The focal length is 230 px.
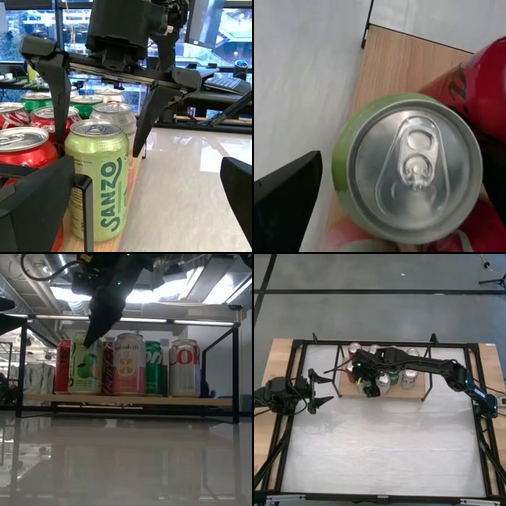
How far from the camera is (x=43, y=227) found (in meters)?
0.076

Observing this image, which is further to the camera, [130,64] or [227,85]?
[227,85]

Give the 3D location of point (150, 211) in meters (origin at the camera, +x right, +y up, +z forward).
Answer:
(0.038, -0.135, 0.359)

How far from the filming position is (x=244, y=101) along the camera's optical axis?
713mm

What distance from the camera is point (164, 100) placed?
0.231 m

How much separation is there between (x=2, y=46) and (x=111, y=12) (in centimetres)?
374.9

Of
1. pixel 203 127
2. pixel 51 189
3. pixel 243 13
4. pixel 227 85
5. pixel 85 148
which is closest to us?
pixel 51 189

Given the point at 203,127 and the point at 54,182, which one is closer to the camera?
the point at 54,182

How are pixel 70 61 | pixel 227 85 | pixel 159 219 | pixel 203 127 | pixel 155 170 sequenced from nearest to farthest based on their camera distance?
pixel 70 61 < pixel 159 219 < pixel 155 170 < pixel 203 127 < pixel 227 85

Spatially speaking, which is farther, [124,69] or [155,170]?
[155,170]

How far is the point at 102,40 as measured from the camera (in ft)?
0.667

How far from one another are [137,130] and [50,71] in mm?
105

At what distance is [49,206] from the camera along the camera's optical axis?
0.261 ft

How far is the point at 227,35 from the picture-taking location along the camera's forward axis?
3224 millimetres

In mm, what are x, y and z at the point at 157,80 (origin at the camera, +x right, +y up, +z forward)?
(32, 47, 239)

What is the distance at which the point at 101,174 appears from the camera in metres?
0.210

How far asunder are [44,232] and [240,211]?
7.5cm

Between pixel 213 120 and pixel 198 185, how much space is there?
370 millimetres

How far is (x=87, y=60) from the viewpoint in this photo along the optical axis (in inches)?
8.96

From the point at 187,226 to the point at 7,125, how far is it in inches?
11.23

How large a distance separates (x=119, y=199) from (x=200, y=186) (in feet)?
0.840

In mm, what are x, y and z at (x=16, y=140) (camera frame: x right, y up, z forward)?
(-96, -13, 195)

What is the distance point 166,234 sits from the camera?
1.028 feet
